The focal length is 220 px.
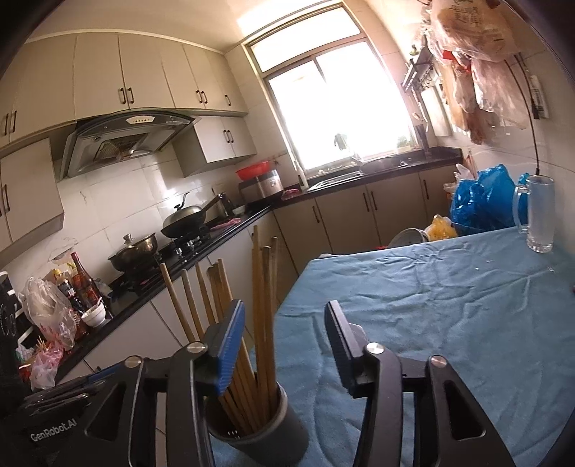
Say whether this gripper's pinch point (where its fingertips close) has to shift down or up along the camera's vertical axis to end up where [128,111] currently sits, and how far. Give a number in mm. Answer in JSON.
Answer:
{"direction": "up", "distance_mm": 735}

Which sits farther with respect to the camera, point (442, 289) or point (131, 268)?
point (131, 268)

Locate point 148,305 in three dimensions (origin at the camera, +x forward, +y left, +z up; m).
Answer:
(0.743, 0.543, -0.232)

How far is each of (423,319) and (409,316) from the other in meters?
0.03

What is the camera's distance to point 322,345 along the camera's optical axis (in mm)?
322

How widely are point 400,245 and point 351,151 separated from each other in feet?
3.67

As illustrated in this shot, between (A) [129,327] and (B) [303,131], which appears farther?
(B) [303,131]

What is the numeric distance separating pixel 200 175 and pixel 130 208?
76.2cm

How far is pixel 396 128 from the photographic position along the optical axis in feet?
5.03

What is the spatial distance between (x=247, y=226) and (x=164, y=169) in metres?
0.85

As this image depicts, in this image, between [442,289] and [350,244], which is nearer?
[442,289]

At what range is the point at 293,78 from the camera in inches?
67.02

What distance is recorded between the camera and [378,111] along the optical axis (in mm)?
1538

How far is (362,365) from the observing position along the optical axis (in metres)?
0.07

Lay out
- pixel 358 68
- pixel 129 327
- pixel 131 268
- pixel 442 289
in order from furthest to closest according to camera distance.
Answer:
pixel 358 68
pixel 131 268
pixel 129 327
pixel 442 289

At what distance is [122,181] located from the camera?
3.747ft

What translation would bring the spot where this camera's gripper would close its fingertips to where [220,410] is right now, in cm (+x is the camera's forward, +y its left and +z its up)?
(4.4, 6.5, -12.9)

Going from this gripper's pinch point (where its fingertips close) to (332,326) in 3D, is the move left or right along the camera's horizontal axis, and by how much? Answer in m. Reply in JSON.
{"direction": "right", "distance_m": 0.023}

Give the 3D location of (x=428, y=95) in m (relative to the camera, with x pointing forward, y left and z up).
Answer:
(1.014, -1.021, 1.071)

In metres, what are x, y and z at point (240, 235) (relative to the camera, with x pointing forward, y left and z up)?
(1.326, 0.261, 0.075)

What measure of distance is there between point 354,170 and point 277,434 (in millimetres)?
1929

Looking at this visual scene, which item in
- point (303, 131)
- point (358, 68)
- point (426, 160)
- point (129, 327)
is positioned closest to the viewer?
point (129, 327)

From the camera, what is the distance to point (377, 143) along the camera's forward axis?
5.504 feet

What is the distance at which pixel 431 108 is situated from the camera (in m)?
1.08

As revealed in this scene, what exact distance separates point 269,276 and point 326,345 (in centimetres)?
20.5

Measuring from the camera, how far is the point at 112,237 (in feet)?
3.49

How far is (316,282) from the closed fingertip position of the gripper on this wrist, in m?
0.39
